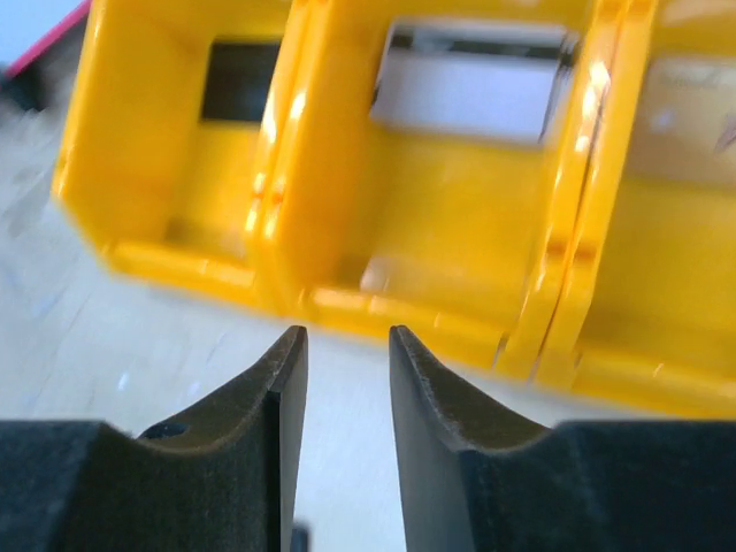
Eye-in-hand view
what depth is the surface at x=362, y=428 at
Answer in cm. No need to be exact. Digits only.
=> 27
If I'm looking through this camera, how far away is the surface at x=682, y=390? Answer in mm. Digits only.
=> 193
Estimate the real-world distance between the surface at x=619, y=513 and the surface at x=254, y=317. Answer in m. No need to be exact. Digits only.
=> 0.28
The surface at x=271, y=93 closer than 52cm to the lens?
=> Yes
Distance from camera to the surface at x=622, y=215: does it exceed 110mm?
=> Yes
